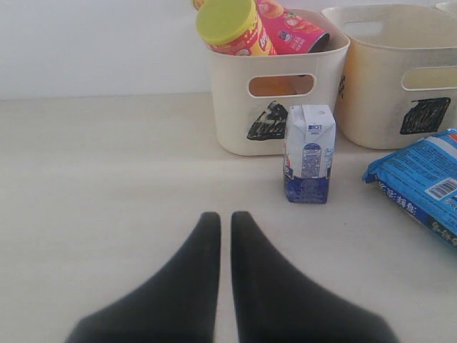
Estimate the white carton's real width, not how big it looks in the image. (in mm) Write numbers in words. Forty-nine millimetres
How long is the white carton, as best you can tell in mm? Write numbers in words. One hundred nine millimetres
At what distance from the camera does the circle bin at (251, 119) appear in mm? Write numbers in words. Four hundred forty-six millimetres
